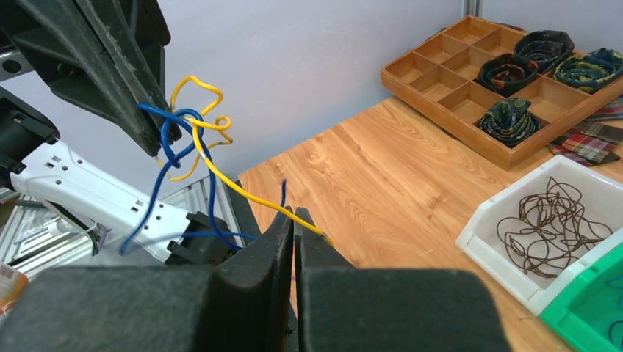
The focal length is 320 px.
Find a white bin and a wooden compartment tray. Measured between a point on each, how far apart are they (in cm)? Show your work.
White bin: at (533, 289), depth ~ 35.3 cm
Wooden compartment tray: at (429, 77), depth ~ 67.9 cm
Offset in the image plane ~ 34.0 cm
Depth offset = 67.9 - 35.3 = 32.6 cm
Straight-line distance = sqrt(offset in the image plane**2 + depth offset**2) = sqrt(34.0**2 + 32.6**2) = 47.1 cm
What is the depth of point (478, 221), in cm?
40.9
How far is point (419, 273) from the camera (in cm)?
3.3
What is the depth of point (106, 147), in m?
0.62
